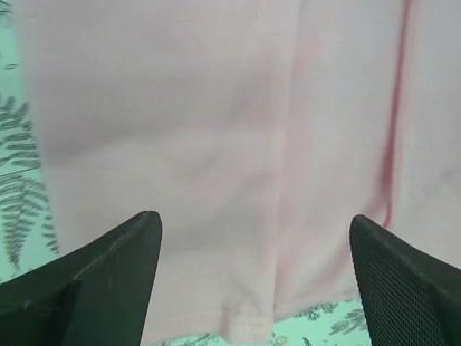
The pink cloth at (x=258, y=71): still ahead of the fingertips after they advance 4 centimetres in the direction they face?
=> yep
